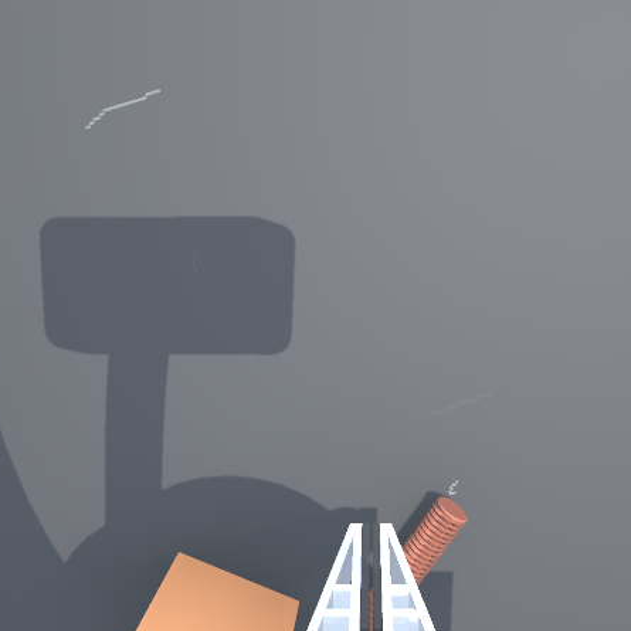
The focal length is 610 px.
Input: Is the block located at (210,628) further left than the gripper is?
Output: Yes.
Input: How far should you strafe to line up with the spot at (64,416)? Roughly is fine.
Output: Left 9 cm.
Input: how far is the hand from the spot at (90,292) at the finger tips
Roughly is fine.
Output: Approximately 10 cm.
